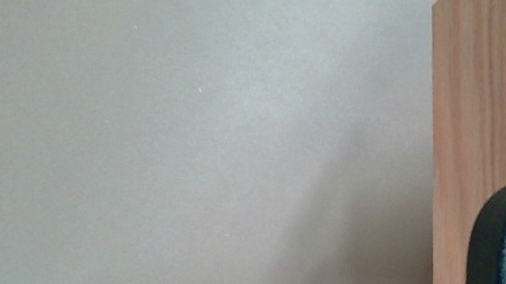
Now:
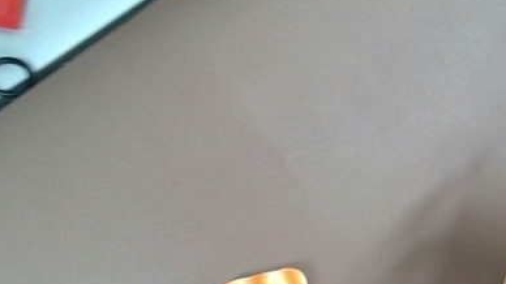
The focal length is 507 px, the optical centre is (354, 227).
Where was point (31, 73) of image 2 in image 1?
out of view
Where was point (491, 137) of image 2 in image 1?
[319, 126]
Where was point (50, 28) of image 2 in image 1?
out of view
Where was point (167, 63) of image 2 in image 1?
out of view
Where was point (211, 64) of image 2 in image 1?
out of view
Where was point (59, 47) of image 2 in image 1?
out of view
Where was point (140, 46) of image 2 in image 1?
out of view
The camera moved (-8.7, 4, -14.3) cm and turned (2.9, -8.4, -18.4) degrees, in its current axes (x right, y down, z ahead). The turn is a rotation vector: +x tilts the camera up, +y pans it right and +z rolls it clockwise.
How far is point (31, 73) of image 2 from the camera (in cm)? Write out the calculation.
In image 1: out of view, so can't triangulate
Estimated depth ≈ 45.6 cm
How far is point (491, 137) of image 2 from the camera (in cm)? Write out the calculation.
In image 1: (319, 126)
Lens distortion: small
Without the rotation = (319, 126) rotated by (-2.9, 8.4, 18.4) degrees = (422, 158)
Parallax in x = 422 - 491 = -69 px
Pixels from centre = 422 - 354 = 68 px
Depth = (focal length · move right - pixels from centre · move ahead) / parallax = (507 · (-8.7) - 68 · (-14.3)) / (-69) = (-4410.9 - (-972.4)) / (-69) = -3438.5 / (-69) = 49.8 cm
